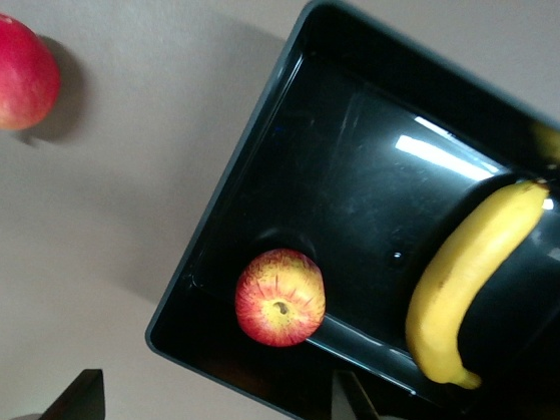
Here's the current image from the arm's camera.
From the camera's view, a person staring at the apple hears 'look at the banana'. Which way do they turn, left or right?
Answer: right
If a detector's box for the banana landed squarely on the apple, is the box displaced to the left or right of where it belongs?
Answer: left
